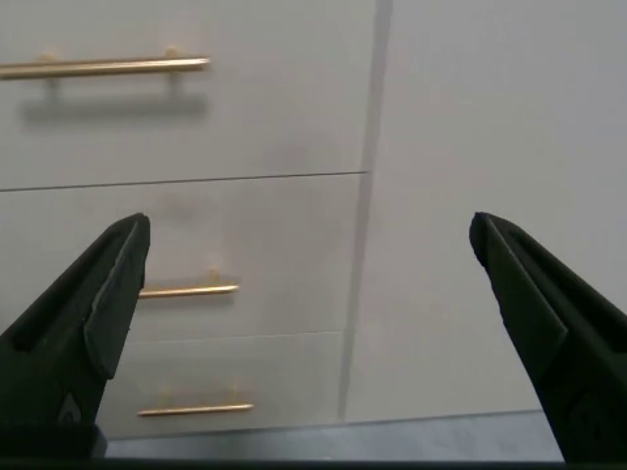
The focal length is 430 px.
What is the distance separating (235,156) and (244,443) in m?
0.559

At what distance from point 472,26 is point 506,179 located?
14.4cm

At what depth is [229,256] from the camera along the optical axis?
0.416 meters

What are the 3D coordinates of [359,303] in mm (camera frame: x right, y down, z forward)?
(51, 77, 481)

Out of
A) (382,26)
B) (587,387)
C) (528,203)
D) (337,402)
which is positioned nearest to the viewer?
(587,387)

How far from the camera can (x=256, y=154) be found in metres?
0.348

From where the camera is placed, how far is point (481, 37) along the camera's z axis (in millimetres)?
308

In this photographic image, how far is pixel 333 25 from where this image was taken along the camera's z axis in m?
0.291

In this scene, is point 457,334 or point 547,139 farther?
point 457,334

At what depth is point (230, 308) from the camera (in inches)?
18.39

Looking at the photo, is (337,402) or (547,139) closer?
(547,139)

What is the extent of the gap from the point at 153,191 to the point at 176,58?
11.7cm

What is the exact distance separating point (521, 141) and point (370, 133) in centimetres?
13.0

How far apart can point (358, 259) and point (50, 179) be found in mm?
291

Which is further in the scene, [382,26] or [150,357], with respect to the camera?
[150,357]

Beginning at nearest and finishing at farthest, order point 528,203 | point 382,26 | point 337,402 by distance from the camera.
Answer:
point 382,26 < point 528,203 < point 337,402

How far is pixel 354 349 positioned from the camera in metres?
0.538

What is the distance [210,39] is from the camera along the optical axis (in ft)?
0.942

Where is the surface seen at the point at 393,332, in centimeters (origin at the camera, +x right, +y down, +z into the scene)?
(9.6, 11.8, 52.3)

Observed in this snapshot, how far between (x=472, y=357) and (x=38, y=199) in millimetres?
538

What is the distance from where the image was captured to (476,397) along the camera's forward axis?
2.159ft

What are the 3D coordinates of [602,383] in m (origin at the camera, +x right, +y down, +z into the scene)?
(0.052, 0.027, 0.080)

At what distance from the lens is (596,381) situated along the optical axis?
0.082 m
